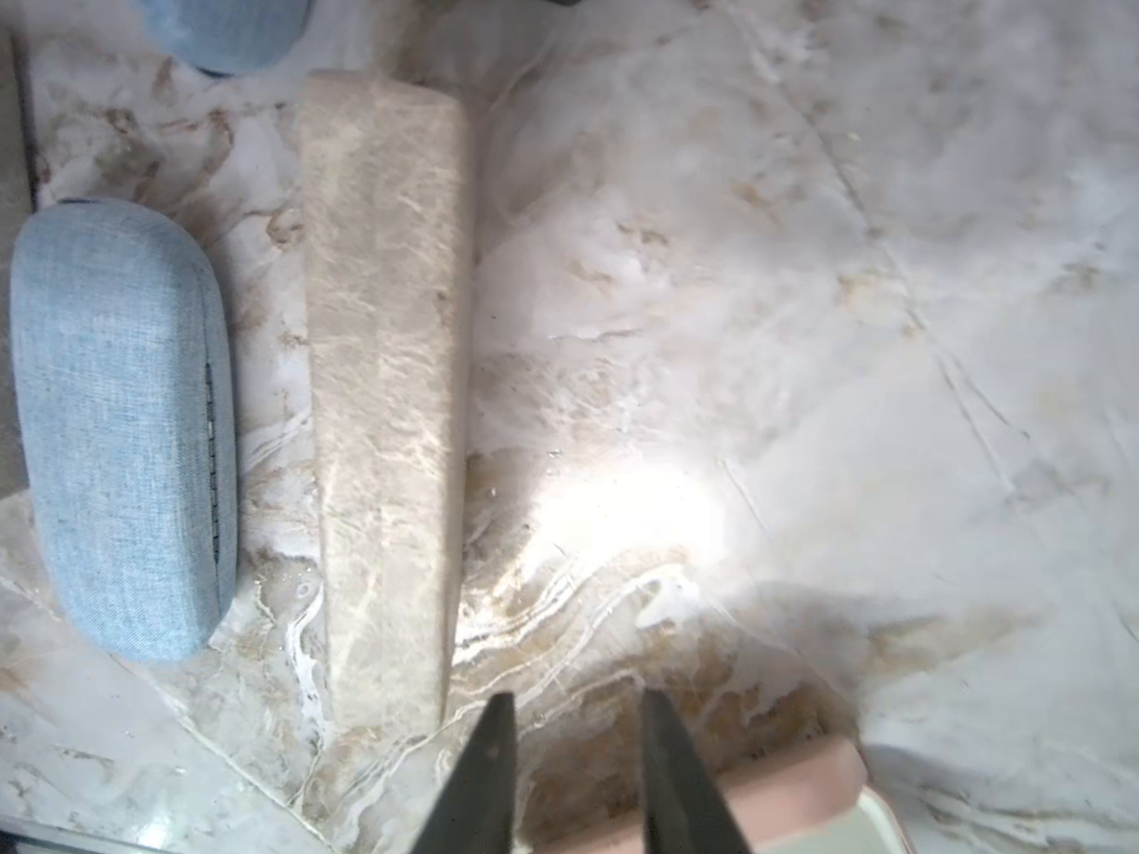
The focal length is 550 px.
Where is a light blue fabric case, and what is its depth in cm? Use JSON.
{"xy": [115, 298], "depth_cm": 16.1}
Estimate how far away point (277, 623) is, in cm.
23.9
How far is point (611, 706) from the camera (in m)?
0.226
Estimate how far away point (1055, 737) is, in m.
0.202
